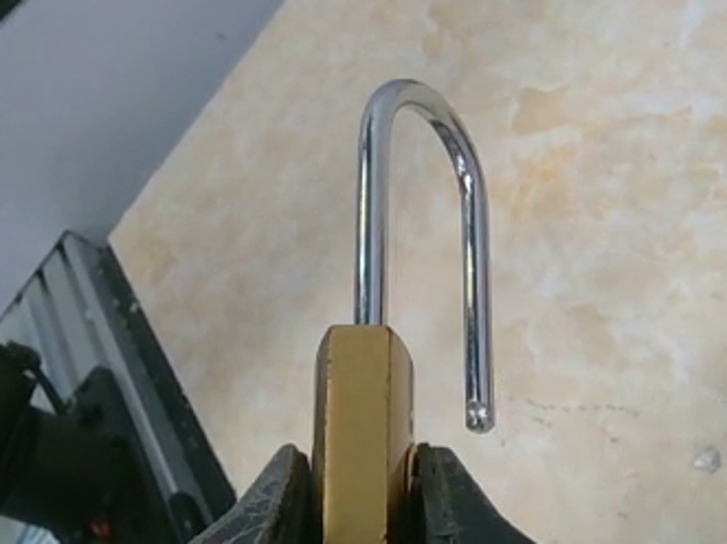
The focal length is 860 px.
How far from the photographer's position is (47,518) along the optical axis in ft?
1.527

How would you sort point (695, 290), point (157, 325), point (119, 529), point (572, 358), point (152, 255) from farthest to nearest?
point (152, 255), point (157, 325), point (119, 529), point (572, 358), point (695, 290)

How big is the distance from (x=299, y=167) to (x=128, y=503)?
0.738 feet

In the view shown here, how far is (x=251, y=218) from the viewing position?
555mm

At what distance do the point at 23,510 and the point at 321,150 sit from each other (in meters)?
0.267

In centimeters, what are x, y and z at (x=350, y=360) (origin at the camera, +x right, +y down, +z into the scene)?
(-0.2, 1.3, 12.0)

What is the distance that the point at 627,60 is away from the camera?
393 mm

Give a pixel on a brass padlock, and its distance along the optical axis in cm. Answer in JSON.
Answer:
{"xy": [361, 474], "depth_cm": 11.4}

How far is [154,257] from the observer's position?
2.042 feet

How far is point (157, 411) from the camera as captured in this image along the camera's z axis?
0.525m

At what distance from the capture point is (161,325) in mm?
570

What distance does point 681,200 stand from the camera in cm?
33.3

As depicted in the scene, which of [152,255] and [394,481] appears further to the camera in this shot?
[152,255]

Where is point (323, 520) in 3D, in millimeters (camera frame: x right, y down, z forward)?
(-5, 33, 113)

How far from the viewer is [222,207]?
0.588 metres

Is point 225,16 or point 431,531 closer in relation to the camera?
point 431,531

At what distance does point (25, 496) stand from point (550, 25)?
0.366 metres

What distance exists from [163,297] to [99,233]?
8.33 inches
